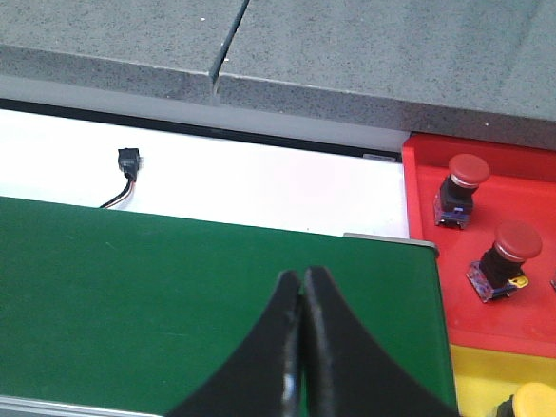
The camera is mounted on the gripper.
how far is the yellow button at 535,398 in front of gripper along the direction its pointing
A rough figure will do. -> 13 cm
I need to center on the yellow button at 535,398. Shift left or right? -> right
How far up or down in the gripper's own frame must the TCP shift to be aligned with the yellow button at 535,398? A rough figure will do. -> 16 cm down
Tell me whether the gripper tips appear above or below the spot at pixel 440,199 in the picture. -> below
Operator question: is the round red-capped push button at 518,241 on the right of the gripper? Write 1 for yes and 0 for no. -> 1
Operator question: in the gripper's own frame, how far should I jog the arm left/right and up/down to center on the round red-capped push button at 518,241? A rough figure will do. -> 17 cm to the right, 11 cm down
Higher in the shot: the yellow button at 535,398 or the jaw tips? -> the jaw tips
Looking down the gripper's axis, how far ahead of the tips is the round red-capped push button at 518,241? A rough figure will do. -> 24 cm
